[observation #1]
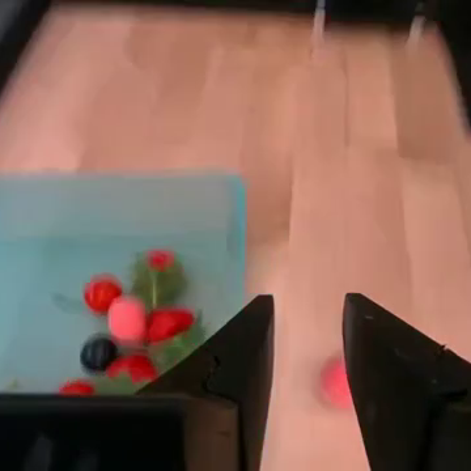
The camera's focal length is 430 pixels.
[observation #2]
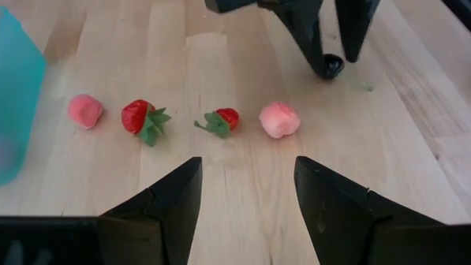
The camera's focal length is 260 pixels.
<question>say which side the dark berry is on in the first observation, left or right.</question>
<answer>Left.</answer>
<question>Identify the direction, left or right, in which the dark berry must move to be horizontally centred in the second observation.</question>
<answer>Left.</answer>
